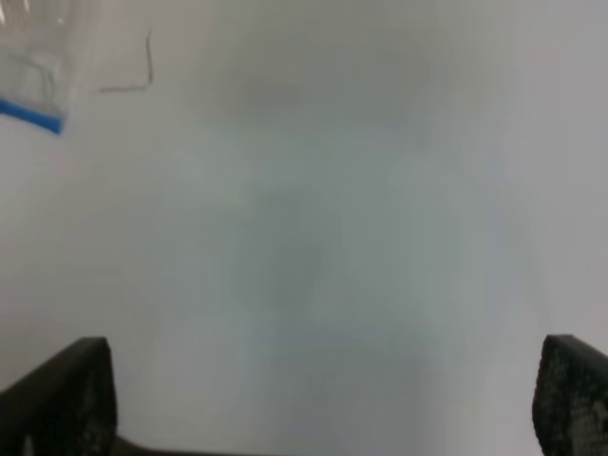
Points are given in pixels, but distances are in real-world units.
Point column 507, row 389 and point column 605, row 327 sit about 3.2 inches from each other.
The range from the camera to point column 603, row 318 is 15.7 inches.
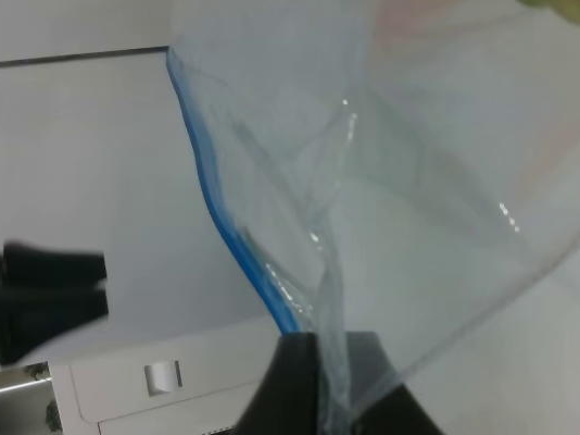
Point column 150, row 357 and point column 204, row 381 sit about 5.8 inches from each other.
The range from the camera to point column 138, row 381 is 57.5 inches.
